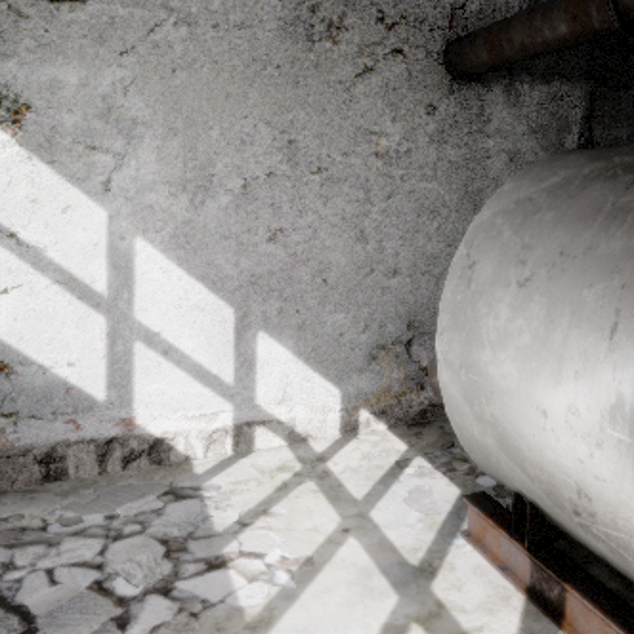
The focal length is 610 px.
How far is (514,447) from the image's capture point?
466 cm

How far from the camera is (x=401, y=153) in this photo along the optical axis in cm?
799

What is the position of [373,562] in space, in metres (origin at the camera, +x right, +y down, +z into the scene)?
(0.55, 2.09, 5.69)

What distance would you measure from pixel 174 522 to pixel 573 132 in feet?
24.7

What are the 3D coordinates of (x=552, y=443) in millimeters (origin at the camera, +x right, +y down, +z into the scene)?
(1626, 855, 4116)

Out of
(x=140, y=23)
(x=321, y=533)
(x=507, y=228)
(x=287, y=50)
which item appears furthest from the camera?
(x=287, y=50)

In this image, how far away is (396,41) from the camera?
25.1 ft

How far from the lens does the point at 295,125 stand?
7.49m

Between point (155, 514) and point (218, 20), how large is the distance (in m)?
5.35

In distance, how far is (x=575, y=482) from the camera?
4.02 m

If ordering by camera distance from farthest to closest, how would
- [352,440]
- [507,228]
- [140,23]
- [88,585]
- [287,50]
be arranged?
[352,440] > [287,50] > [140,23] > [88,585] > [507,228]

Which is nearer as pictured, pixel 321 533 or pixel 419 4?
pixel 321 533

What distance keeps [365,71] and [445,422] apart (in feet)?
16.4

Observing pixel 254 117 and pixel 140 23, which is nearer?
pixel 140 23

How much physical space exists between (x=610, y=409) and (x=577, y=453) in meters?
0.48

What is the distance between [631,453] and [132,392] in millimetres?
5639

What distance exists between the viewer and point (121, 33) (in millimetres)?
6736

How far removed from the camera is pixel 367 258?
8135mm

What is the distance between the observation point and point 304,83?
24.3 ft

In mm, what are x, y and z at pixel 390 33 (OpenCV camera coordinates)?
(975, -3765, 7614)

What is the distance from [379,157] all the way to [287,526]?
4500mm

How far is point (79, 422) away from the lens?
7.46 m
